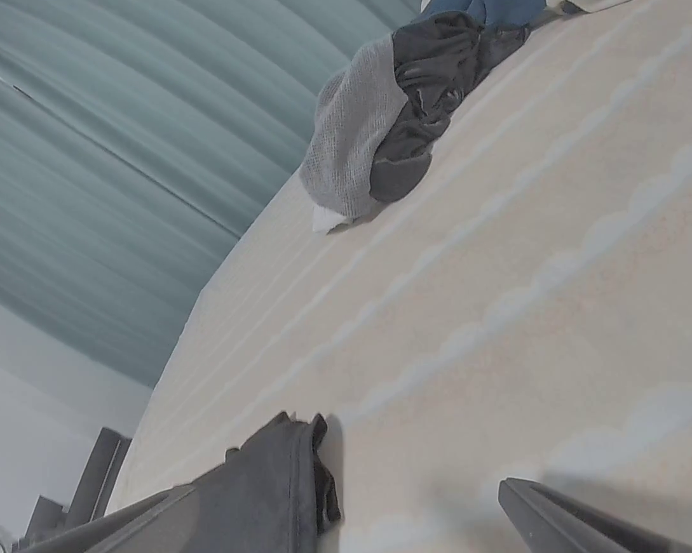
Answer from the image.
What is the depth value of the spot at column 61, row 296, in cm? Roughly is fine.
about 177 cm
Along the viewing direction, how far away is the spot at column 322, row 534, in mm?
about 142 mm
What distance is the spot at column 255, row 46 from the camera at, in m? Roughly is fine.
about 1.23 m
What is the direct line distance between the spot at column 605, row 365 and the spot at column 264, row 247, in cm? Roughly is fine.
about 76 cm
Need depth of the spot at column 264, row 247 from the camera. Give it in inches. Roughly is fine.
about 31 in
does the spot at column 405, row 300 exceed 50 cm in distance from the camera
nope
